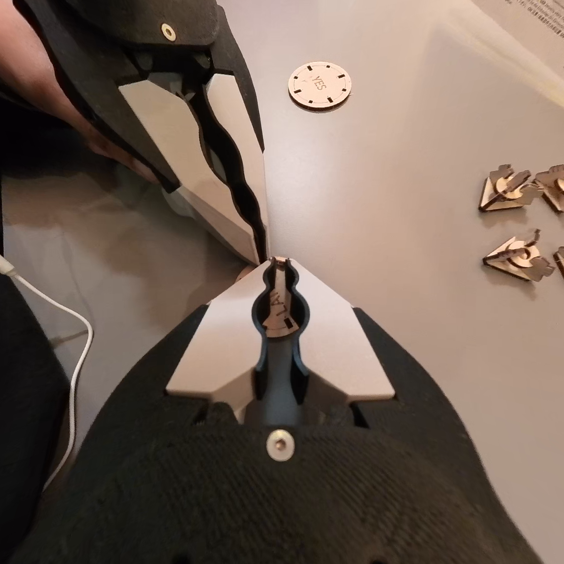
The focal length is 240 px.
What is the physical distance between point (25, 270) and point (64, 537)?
7.72 inches

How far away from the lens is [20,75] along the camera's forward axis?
0.360 feet

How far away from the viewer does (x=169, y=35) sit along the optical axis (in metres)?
0.101

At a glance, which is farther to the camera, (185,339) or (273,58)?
(273,58)

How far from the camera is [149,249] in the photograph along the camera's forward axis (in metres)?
0.167

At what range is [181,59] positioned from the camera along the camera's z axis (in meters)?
0.113

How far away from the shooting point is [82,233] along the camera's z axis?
0.172 meters

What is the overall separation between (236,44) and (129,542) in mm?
193

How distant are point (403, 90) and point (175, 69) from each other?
7.26 inches

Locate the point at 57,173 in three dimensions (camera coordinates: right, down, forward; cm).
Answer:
(-17.8, -8.6, 18.8)

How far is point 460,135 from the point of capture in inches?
7.24

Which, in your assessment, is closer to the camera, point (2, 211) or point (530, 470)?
point (530, 470)

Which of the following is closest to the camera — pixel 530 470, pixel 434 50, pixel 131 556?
pixel 131 556

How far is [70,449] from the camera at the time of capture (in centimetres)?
13.3

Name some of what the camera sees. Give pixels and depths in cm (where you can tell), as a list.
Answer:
- white cable [90, 333]
- printed sheet [543, 21]: 18.3 cm

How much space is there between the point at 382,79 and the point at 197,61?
0.558ft

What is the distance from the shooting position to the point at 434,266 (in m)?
0.156

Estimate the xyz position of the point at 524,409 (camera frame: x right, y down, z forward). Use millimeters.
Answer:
(134, 70, 130)
